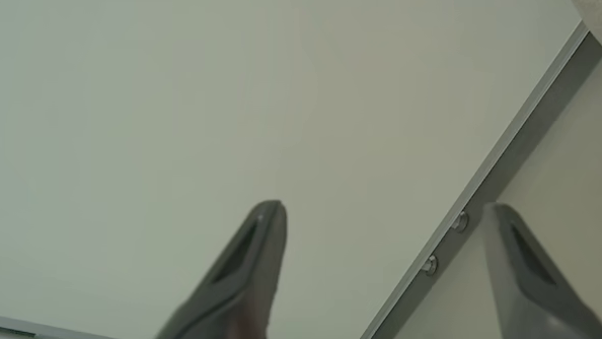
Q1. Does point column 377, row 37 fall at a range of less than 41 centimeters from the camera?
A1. No

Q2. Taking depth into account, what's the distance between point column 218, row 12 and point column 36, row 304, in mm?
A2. approx 546 millimeters

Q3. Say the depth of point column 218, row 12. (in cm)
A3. Point column 218, row 12 sits about 59.8 centimeters away.

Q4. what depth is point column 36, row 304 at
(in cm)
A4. About 81.5 centimeters from the camera.

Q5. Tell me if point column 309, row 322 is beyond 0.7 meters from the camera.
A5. Yes

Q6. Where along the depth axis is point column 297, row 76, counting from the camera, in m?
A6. Around 0.641 meters.

